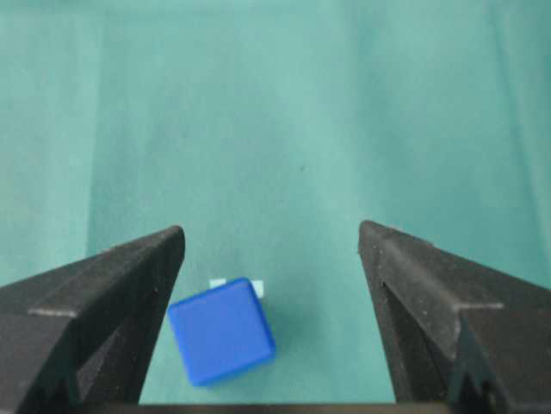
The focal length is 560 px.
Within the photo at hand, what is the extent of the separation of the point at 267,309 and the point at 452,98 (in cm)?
16.3

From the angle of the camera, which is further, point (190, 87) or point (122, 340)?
point (190, 87)

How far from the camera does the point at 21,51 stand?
0.337m

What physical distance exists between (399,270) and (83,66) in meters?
0.272

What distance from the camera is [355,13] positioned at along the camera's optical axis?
0.343 metres

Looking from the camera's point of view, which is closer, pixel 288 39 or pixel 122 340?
pixel 122 340

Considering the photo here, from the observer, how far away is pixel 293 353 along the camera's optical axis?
289 millimetres

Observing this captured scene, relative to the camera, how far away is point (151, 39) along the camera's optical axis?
0.339 meters

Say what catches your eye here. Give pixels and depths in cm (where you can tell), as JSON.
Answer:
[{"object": "designated position", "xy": [256, 289]}, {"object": "blue block", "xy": [223, 330], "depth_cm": 24.7}]

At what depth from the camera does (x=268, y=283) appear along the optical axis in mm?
299

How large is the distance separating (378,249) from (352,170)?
0.582ft

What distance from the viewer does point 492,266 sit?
303 mm

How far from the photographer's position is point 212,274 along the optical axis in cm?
30.0

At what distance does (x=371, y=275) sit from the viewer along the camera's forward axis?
148 millimetres

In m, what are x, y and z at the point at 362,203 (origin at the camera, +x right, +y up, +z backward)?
(0.051, 0.006, -0.310)

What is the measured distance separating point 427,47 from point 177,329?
221 mm

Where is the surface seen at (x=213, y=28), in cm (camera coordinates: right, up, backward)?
(-3.5, 11.4, -34.1)

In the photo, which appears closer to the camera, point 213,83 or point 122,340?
point 122,340
